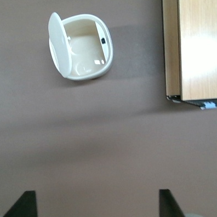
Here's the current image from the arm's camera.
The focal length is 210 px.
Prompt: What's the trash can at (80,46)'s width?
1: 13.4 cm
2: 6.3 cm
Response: 1: 13.4 cm

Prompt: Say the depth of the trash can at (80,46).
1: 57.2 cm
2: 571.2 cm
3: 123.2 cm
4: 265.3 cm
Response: 1: 57.2 cm

